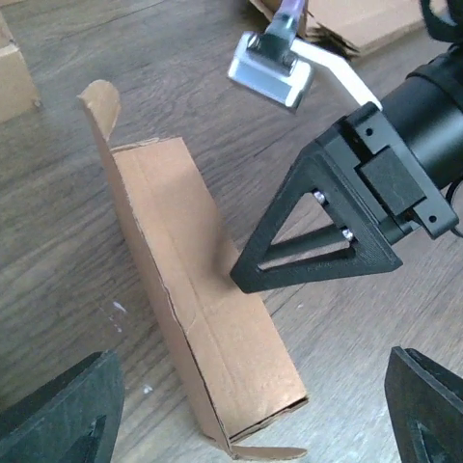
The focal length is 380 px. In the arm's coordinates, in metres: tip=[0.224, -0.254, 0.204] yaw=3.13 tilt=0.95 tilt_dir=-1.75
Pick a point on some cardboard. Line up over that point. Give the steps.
Cardboard: pixel (234, 367)
Where the gripper would land: (208, 404)
Error right in the picture ~ 0.012 m
Error up in the picture ~ 0.017 m
Picture right, in the arm's axes = (cos(yaw), sin(yaw)) = (cos(3.13), sin(3.13)) = (-1.000, 0.012)
Picture up, in the arm's axes = (-sin(yaw), cos(yaw)) = (-0.012, -1.000)
Move = error right * picture right + error up * picture up = 0.012 * (-1.000, 0.012) + 0.017 * (-0.012, -1.000) = (-0.012, -0.017) m
Target = tip + move = (0.224, -0.254) + (-0.012, -0.017) = (0.212, -0.271) m
Length of the move = sqrt((-0.012)**2 + (-0.017)**2) = 0.021 m
Lined up before moving (within 0.02 m)? 0.021 >= 0.02, so no
